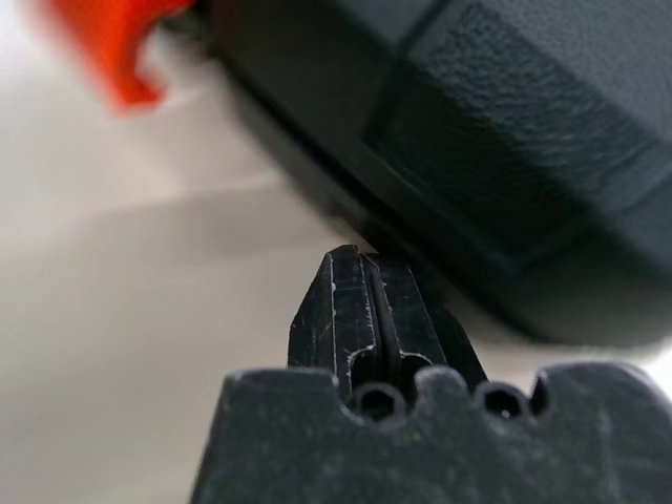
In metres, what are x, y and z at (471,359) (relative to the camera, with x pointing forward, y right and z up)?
(0.065, 0.022, -0.017)

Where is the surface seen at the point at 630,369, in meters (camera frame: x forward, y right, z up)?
(0.062, 0.045, -0.018)

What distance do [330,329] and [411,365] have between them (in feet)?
0.045

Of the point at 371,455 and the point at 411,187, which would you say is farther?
the point at 411,187

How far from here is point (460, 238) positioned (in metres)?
0.072

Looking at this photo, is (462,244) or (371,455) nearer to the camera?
(371,455)

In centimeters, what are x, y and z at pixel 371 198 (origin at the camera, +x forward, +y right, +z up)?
(8.3, 0.8, 1.0)

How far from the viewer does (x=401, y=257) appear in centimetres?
8.0

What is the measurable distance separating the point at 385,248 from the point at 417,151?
2.3 cm

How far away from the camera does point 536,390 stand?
0.059m

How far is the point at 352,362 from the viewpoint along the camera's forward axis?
0.062m

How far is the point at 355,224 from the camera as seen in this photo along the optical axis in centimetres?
8.9

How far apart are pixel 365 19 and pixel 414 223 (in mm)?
34

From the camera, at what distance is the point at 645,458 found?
0.050 meters

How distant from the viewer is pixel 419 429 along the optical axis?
0.168ft

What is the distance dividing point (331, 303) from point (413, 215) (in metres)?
0.022

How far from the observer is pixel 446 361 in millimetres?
60

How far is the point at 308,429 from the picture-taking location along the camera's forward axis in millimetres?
52

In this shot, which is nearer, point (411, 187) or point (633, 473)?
point (633, 473)
